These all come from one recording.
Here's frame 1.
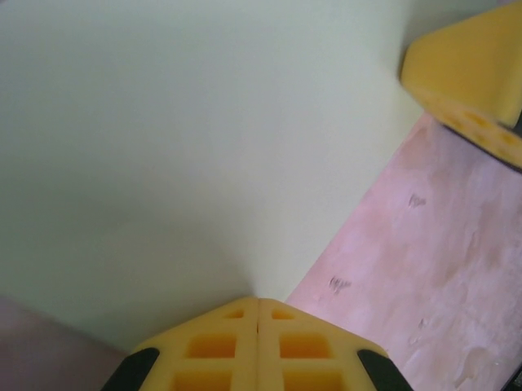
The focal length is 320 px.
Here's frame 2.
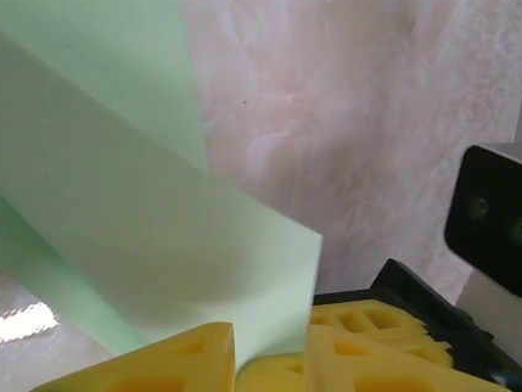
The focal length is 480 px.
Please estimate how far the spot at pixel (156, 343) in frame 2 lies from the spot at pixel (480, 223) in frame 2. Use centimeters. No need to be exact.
Approximately 11 cm.

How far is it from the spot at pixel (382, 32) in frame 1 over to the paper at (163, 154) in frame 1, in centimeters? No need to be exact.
Approximately 8 cm.

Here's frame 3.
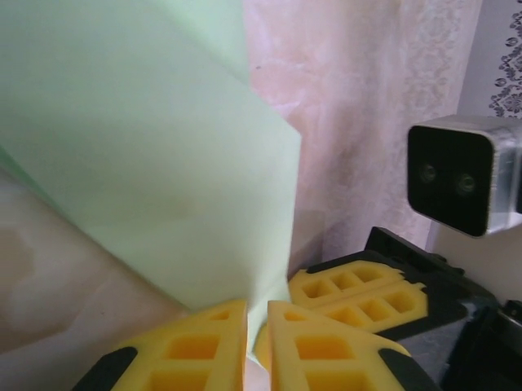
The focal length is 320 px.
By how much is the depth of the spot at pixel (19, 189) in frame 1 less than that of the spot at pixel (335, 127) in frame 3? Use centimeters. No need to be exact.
9 cm.

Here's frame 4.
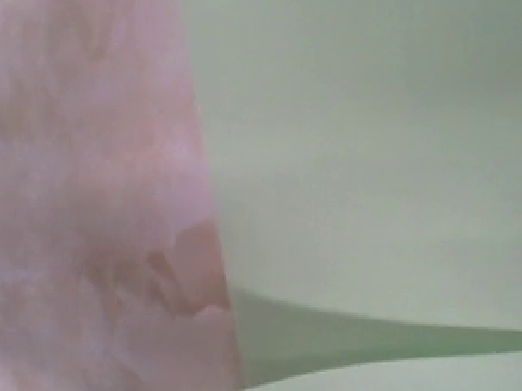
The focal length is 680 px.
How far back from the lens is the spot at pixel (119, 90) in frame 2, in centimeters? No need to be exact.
Approximately 11 cm.

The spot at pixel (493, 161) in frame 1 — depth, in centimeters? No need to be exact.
Approximately 18 cm.

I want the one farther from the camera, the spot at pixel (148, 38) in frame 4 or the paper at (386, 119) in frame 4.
The spot at pixel (148, 38) in frame 4.

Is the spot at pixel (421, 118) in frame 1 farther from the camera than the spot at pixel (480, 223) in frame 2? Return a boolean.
False

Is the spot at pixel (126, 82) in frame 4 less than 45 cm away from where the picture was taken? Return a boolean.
True

